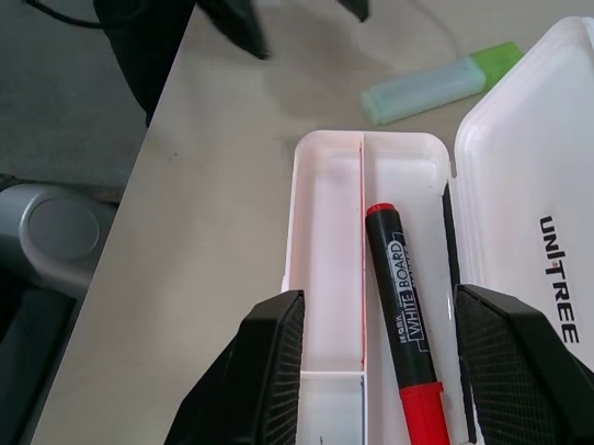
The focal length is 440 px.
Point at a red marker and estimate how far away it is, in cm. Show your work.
Pixel: (420, 388)
Edges: (389, 338), (426, 331)
Apparent span = √((426 - 389)² + (338 - 331)²) = 38 px
Physical span ≈ 1.7 cm
Distance = focal length · physical span / apparent span = 440 · 1.7 / 38 = 19.7 cm
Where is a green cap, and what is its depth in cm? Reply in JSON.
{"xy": [495, 60], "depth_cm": 28.5}
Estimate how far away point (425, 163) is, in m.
0.247
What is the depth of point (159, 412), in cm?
19.8
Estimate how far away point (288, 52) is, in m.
0.287
